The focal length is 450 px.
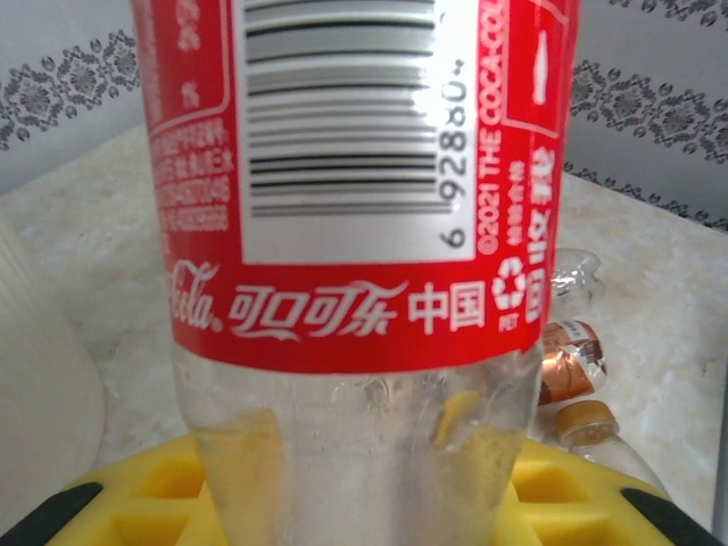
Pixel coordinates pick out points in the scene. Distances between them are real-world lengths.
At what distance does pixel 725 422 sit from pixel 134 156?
65.2cm

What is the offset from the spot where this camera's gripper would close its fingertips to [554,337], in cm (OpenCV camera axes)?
(14.4, 1.0, 23.3)

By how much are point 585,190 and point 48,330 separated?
22.05 inches

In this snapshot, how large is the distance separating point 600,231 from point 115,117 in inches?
23.91

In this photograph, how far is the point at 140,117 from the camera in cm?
60.0

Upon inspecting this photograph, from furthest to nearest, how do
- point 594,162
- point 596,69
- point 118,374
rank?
point 594,162, point 596,69, point 118,374

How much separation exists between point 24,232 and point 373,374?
0.523 meters

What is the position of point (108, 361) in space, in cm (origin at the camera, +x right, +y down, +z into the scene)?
(-20.2, 6.9, 36.2)

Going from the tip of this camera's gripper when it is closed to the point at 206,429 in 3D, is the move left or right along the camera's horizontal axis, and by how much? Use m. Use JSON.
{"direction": "left", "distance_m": 0.021}

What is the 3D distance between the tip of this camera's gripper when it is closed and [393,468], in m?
0.041

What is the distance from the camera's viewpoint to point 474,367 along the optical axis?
0.058m

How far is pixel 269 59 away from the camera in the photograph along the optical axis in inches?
1.97

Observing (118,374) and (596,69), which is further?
(596,69)

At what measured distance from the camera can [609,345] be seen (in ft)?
1.312

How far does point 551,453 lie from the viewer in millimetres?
74

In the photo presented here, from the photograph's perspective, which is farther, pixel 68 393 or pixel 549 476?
pixel 68 393

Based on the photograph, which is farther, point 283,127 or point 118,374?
point 118,374

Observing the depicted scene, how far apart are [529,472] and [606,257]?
47.1cm

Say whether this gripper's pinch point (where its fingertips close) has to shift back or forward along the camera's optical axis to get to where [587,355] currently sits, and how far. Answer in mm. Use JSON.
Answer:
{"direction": "forward", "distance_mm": 227}

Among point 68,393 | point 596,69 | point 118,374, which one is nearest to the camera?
point 68,393

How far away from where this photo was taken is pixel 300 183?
2.00 inches

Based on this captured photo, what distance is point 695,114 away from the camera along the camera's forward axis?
0.518 meters

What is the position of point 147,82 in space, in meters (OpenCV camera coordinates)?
(-0.029, -0.027, 0.061)

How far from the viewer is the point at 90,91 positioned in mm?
530

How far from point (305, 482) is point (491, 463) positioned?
25mm

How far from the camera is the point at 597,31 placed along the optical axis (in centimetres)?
51.9

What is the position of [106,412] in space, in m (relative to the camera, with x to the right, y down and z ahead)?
(-0.188, 0.102, 0.334)
